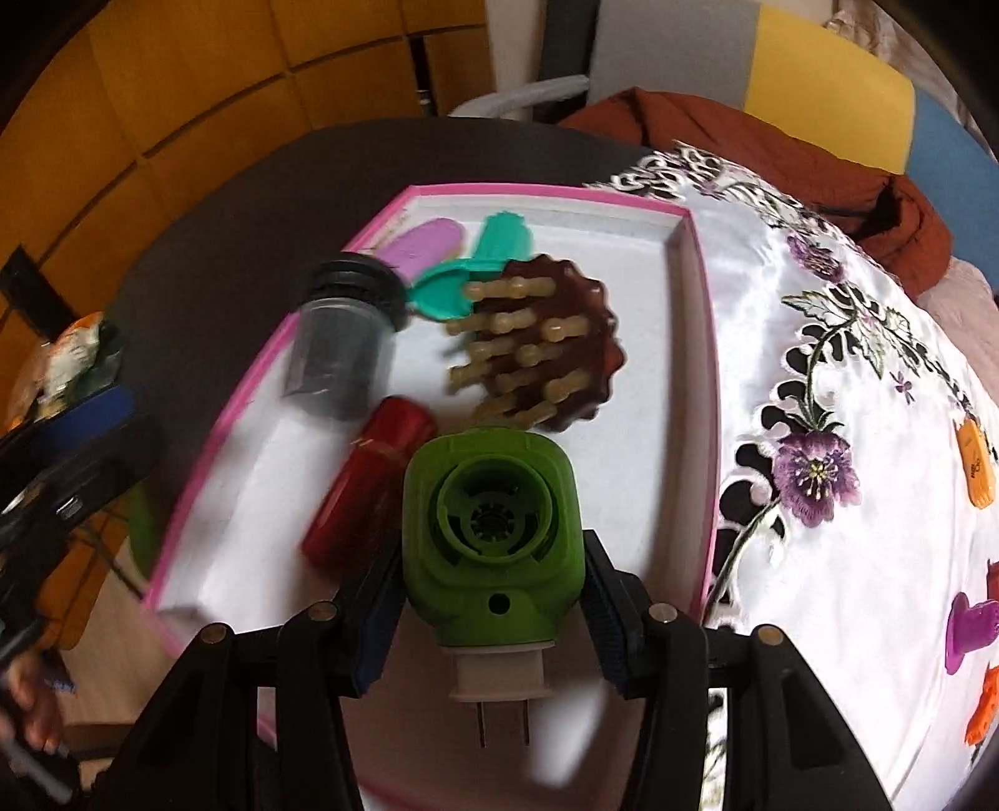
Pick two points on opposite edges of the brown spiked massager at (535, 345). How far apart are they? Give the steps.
Physical span ~ 5.0 cm
Endpoints: (468, 358), (615, 331)
Span in pixels = sqrt((615 - 468)**2 + (358 - 331)**2) = 149 px
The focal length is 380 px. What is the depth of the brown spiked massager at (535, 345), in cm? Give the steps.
Depth = focal length * physical span / span in pixels = 380 * 5.0 / 149 = 12.8 cm
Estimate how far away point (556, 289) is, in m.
0.117
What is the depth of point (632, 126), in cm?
49.1
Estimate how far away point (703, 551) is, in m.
0.097
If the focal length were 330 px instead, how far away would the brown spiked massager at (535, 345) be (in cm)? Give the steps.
Depth = focal length * physical span / span in pixels = 330 * 5.0 / 149 = 11.1 cm
